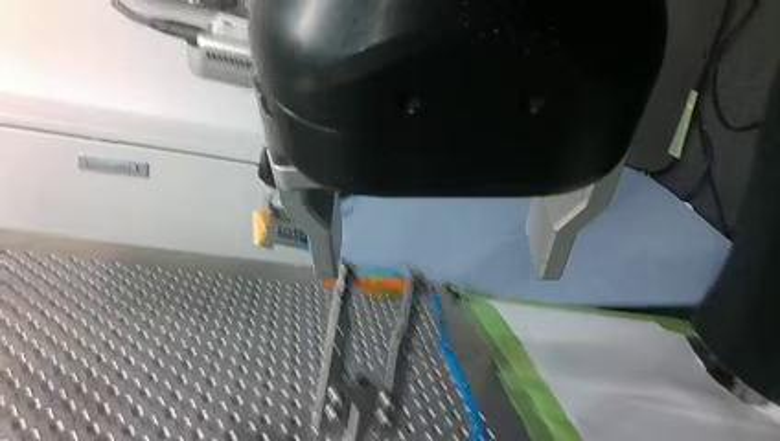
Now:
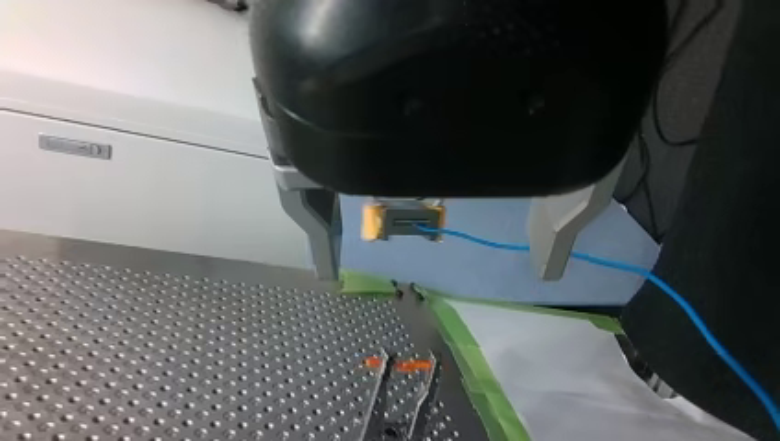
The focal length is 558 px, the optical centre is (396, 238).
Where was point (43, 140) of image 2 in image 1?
[82, 160]
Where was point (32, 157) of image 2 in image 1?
[73, 176]
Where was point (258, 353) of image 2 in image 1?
[265, 345]
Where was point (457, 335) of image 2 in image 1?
[497, 333]
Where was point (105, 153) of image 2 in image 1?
[143, 171]
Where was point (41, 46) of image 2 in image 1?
[84, 74]
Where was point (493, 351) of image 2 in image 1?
[540, 351]
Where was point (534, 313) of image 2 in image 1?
[589, 314]
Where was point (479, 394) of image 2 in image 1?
[520, 391]
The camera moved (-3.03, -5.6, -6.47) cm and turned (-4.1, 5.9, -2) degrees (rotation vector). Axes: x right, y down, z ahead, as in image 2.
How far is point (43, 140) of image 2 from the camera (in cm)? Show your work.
Match in image 1: (82, 160)
Lens distortion: small
With the camera's turn undone = (82, 160) rotated by (4.1, -5.9, 2) degrees = (0, 99)
Shift in x = 0 - 43 = -43 px
Pixels from centre = 0 - 396 = -396 px
Depth = (focal length * move right - pixels from centre * move ahead) / shift = (558 * (-3.03) - (-396) * (-6.47)) / (-43) = (-1690.74 - 2562.12) / (-43) = -4252.86 / (-43) = 98.9 cm
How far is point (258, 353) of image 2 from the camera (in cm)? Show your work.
Match in image 1: (265, 345)
Lens distortion: small
With the camera's turn undone = (265, 345) rotated by (4.1, -5.9, 2) degrees = (201, 301)
Shift in x = 201 - 258 = -57 px
Pixels from centre = 201 - 396 = -195 px
Depth = (focal length * move right - pixels from centre * move ahead) / shift = (558 * (-3.03) - (-195) * (-6.47)) / (-57) = (-1690.74 - 1261.65) / (-57) = -2952.39 / (-57) = 51.8 cm
